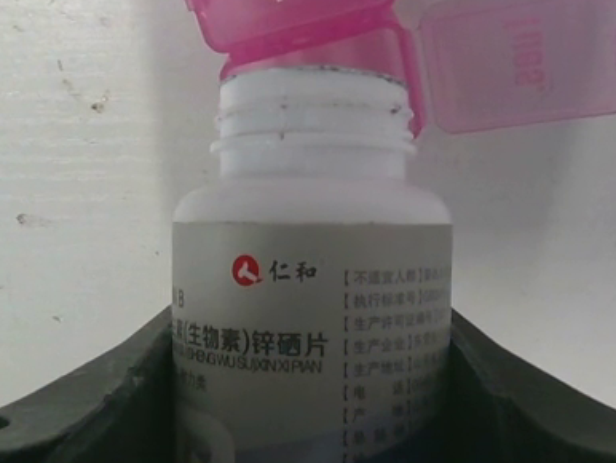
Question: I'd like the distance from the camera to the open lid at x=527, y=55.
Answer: About 0.118 meters

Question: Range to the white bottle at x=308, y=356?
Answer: About 0.091 meters

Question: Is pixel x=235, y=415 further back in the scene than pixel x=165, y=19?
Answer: No

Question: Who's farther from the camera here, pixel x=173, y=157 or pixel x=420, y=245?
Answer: Pixel x=173, y=157

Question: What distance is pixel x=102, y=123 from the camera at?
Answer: About 0.157 meters

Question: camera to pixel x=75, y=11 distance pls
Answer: About 0.142 meters

